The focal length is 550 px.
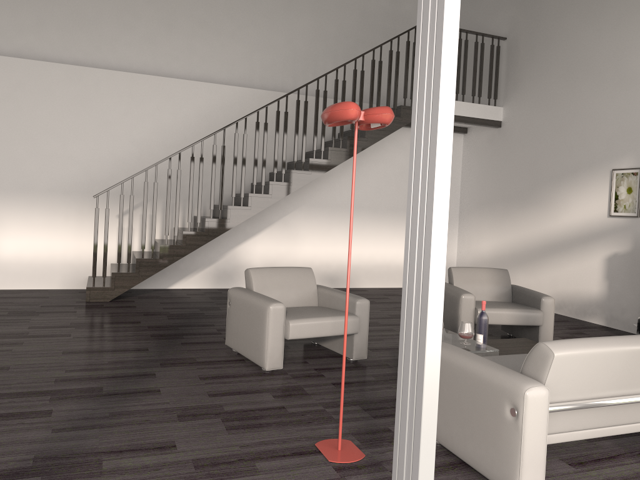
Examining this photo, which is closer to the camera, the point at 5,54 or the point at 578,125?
the point at 578,125

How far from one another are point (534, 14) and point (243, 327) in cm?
655

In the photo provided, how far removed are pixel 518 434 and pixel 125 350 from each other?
332 centimetres

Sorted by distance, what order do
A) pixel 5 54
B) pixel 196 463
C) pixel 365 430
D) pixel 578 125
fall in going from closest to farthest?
pixel 196 463 → pixel 365 430 → pixel 578 125 → pixel 5 54

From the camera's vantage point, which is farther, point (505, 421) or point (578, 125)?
point (578, 125)

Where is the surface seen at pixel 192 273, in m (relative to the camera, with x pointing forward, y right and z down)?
(8.06, -1.85, 0.80)

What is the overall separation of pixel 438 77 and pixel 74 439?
2568mm

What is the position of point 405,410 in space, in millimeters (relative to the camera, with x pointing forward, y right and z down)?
(1734, 267, 600)

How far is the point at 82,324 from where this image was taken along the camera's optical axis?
18.0ft

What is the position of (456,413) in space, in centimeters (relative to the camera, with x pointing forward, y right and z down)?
(282, 70, 99)

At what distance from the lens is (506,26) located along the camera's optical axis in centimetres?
873

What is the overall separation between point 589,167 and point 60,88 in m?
6.99

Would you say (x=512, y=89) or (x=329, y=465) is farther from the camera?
(x=512, y=89)

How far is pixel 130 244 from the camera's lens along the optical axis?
6.79m

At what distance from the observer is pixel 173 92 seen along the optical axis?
25.8 ft

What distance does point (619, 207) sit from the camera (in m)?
6.66

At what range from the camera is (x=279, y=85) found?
9464 millimetres

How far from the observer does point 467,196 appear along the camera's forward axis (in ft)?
31.1

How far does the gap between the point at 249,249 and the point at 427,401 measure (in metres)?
6.84

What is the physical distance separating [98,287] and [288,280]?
2971 mm

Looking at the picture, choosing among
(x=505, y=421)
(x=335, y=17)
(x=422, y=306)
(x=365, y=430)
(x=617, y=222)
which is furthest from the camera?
(x=335, y=17)

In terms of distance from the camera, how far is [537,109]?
316 inches

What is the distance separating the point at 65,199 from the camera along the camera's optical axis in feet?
24.3
